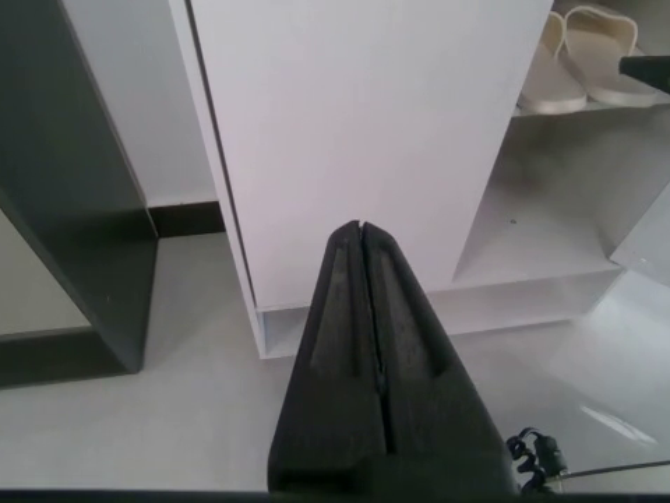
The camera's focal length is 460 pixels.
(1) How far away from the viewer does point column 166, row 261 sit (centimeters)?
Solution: The camera is 76.5 centimeters from point column 166, row 261.
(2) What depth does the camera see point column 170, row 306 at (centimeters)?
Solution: Roughly 71.0 centimeters.
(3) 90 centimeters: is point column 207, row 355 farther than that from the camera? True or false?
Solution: false
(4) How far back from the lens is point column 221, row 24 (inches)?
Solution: Maybe 11.8 inches.
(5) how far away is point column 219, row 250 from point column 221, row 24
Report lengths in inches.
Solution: Best guess: 20.4 inches.
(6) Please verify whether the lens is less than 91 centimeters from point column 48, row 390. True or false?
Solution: true
